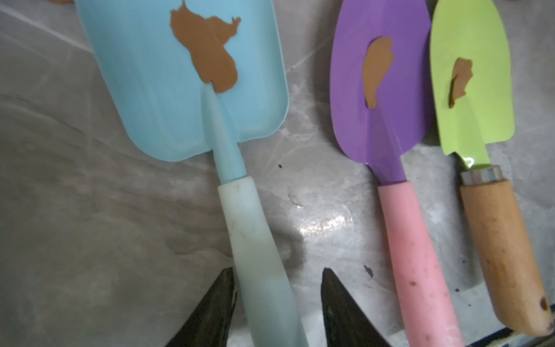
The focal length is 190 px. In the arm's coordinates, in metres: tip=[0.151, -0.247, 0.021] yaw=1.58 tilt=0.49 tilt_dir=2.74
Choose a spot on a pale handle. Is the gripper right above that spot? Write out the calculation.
Pale handle: pixel (255, 240)
Where the gripper would land: (276, 281)
Gap right in the picture ≈ -0.011 m
Gap up in the picture ≈ 0.022 m
Picture right, in the arm's axes = (cos(yaw), sin(yaw)) = (cos(1.58), sin(1.58)) = (-0.009, 1.000)
Picture up, in the arm's axes = (-sin(yaw), cos(yaw)) = (-1.000, -0.009)
Move = gap right * picture right + gap up * picture up = -0.011 * (-0.009, 1.000) + 0.022 * (-1.000, -0.009) = (-0.022, -0.011) m
Goal = tip + move = (0.151, -0.247) + (-0.022, -0.011) = (0.129, -0.258) m
Distance to move = sqrt((-0.022)^2 + (-0.011)^2) = 0.025 m
Lined up (within 0.02 m)? 0.025 >= 0.02, so no
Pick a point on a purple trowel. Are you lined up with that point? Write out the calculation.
Purple trowel: pixel (381, 90)
Where the gripper would land: (276, 281)
Gap right in the picture ≈ 0.063 m
Gap up in the picture ≈ 0.092 m
Picture right, in the arm's axes = (cos(yaw), sin(yaw)) = (cos(1.58), sin(1.58)) = (-0.009, 1.000)
Picture up, in the arm's axes = (-sin(yaw), cos(yaw)) = (-1.000, -0.009)
Move = gap right * picture right + gap up * picture up = 0.063 * (-0.009, 1.000) + 0.092 * (-1.000, -0.009) = (-0.093, 0.062) m
Goal = tip + move = (0.151, -0.247) + (-0.093, 0.062) = (0.058, -0.185) m
Distance to move = sqrt((-0.093)^2 + 0.062^2) = 0.112 m
Lined up (within 0.02 m)? 0.112 >= 0.02, so no
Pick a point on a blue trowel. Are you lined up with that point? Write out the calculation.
Blue trowel: pixel (192, 90)
Where the gripper would land: (276, 281)
Gap right in the picture ≈ -0.038 m
Gap up in the picture ≈ 0.086 m
Picture right, in the arm's axes = (cos(yaw), sin(yaw)) = (cos(1.58), sin(1.58)) = (-0.009, 1.000)
Picture up, in the arm's axes = (-sin(yaw), cos(yaw)) = (-1.000, -0.009)
Move = gap right * picture right + gap up * picture up = -0.038 * (-0.009, 1.000) + 0.086 * (-1.000, -0.009) = (-0.086, -0.039) m
Goal = tip + move = (0.151, -0.247) + (-0.086, -0.039) = (0.065, -0.286) m
Distance to move = sqrt((-0.086)^2 + (-0.039)^2) = 0.094 m
Lined up (within 0.02 m)? 0.094 >= 0.02, so no
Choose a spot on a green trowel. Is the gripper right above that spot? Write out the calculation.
Green trowel: pixel (472, 74)
Where the gripper would land: (276, 281)
Gap right in the picture ≈ 0.128 m
Gap up in the picture ≈ 0.106 m
Picture right, in the arm's axes = (cos(yaw), sin(yaw)) = (cos(1.58), sin(1.58)) = (-0.009, 1.000)
Picture up, in the arm's axes = (-sin(yaw), cos(yaw)) = (-1.000, -0.009)
Move = gap right * picture right + gap up * picture up = 0.128 * (-0.009, 1.000) + 0.106 * (-1.000, -0.009) = (-0.107, 0.127) m
Goal = tip + move = (0.151, -0.247) + (-0.107, 0.127) = (0.044, -0.120) m
Distance to move = sqrt((-0.107)^2 + 0.127^2) = 0.166 m
Lined up (within 0.02 m)? 0.166 >= 0.02, so no
